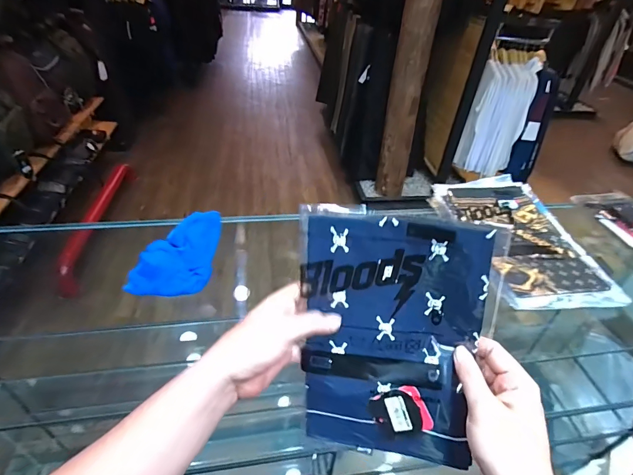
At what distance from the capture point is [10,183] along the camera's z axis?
1.900 metres

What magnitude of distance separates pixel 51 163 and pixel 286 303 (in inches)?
105.11

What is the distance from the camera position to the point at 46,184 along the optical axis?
235.9 cm

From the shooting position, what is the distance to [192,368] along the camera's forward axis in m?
0.355

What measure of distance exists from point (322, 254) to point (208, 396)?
18.3 cm

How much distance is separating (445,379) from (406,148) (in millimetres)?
2621

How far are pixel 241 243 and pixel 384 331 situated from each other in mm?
2323

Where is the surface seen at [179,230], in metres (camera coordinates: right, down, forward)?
(-0.265, -0.013, 0.706)

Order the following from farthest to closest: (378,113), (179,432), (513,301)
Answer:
(378,113)
(513,301)
(179,432)

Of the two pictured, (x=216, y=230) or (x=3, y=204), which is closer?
(x=216, y=230)

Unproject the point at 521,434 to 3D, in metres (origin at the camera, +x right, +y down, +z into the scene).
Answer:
(0.185, 0.177, 0.326)

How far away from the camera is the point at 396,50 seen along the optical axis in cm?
246.2

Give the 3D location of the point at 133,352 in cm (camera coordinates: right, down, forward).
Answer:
(-89.6, 56.3, 179.9)

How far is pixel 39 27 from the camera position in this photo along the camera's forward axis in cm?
213.4

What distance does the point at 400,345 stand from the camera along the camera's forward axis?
0.414 m

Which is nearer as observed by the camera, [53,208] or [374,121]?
[53,208]

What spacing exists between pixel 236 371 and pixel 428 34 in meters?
2.538

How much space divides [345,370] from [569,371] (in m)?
1.481

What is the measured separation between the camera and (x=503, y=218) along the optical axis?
29.74 inches

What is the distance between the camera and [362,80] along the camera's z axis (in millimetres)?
2684

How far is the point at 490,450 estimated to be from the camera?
1.070 ft

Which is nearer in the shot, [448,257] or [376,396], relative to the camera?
[448,257]

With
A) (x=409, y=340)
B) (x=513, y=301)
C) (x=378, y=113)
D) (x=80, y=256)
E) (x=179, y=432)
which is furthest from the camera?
(x=378, y=113)
